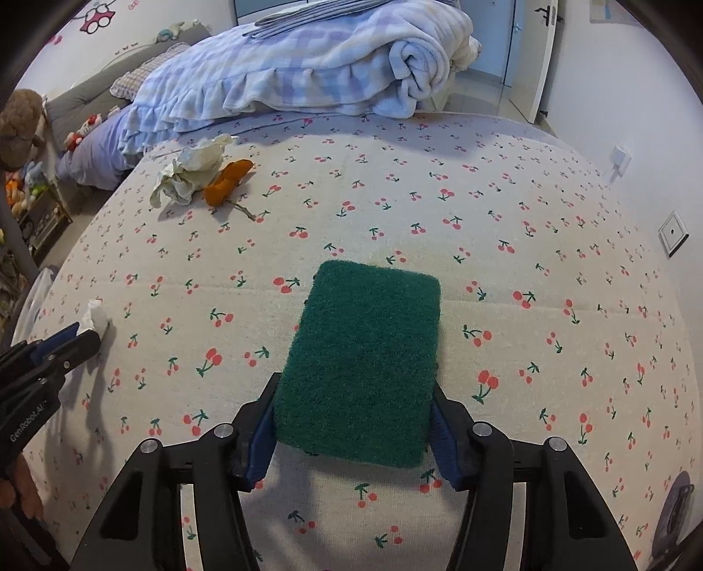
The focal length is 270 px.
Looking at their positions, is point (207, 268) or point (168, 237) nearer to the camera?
point (207, 268)

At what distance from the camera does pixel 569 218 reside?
0.634 feet

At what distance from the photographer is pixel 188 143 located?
0.307m

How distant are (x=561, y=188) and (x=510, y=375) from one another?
0.831 ft

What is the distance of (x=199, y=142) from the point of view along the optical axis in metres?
0.305

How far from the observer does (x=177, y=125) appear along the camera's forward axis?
298 mm

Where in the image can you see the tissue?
(98, 314)

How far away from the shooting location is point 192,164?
0.618 ft

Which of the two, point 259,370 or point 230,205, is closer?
point 259,370

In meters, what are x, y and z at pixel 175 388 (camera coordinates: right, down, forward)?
(-0.105, 0.047, 0.130)

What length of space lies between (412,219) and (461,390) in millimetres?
125

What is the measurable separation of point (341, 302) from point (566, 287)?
16.5cm

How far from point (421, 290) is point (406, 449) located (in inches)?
2.69

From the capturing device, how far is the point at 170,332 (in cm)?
14.9

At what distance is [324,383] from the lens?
9.9 cm

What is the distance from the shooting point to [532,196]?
8.18 inches

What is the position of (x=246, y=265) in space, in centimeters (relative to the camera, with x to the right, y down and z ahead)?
(-7.3, -3.0, 17.3)

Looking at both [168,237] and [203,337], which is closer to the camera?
[203,337]
